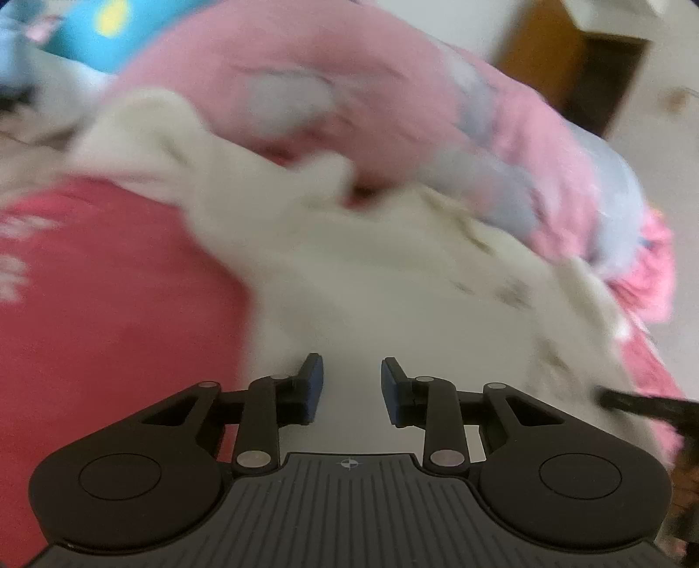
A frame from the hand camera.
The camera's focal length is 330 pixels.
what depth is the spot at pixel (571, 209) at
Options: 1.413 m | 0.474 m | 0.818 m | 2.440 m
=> 0.474 m
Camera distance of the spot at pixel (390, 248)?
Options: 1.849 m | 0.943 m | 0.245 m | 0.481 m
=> 0.245 m
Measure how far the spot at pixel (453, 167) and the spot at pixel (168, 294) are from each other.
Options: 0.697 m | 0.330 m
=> 0.330 m
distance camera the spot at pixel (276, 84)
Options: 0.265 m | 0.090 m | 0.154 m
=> 0.265 m
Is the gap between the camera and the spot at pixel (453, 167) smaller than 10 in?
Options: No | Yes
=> No
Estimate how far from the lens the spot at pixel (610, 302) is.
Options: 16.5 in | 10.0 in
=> 16.5 in
